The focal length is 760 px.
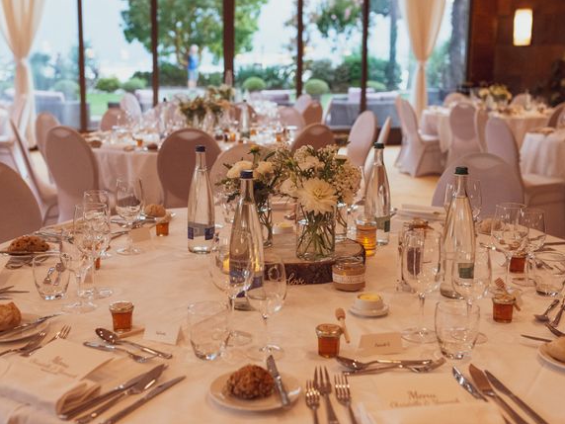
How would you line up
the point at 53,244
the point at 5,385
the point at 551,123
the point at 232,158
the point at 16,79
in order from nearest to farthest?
the point at 5,385, the point at 53,244, the point at 232,158, the point at 551,123, the point at 16,79

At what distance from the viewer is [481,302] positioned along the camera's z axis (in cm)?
215

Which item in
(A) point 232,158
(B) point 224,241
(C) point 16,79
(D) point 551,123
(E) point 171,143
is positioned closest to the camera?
(B) point 224,241

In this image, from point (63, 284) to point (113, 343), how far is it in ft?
1.34

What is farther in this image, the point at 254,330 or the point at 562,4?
the point at 562,4

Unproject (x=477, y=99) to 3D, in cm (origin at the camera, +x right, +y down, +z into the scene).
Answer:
(264, -153, 1027)

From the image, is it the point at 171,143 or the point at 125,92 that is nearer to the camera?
the point at 171,143

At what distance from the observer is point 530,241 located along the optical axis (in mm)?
2487

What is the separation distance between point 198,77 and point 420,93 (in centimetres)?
350

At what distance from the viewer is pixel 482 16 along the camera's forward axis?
1224 centimetres

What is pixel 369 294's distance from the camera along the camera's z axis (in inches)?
81.8

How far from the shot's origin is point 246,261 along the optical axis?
1.79m

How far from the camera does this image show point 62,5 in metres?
11.2

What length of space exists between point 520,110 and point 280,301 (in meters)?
8.21

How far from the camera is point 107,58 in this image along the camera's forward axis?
11330 mm

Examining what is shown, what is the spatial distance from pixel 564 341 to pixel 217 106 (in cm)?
488

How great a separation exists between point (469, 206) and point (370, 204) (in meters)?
0.58

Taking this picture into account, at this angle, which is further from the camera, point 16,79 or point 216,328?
point 16,79

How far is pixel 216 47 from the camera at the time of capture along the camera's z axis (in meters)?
11.5

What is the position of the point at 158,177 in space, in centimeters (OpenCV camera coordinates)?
(-86, -24, 526)

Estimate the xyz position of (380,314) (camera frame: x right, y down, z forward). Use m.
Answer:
(0.26, 0.27, 2.01)

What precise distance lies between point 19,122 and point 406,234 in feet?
27.9

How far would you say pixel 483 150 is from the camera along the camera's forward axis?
8.06m
